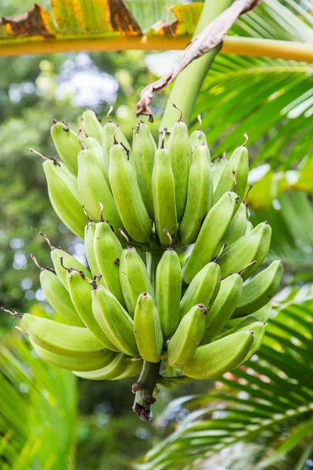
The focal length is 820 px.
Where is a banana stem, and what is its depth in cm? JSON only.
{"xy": [145, 389], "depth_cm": 101.9}
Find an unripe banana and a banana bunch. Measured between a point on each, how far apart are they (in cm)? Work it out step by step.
Unripe banana: at (179, 163), depth: about 110.8 cm
Banana bunch: at (154, 287), depth: about 112.3 cm
Offset across the image: about 17.0 cm
Depth offset = 112.3 - 110.8 = 1.5 cm
Straight-line distance = sqrt(offset across the image^2 + depth offset^2) = sqrt(17.0^2 + 1.5^2) = 17.1 cm
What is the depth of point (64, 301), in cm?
111.9
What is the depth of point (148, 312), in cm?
98.8
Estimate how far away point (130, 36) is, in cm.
140.0
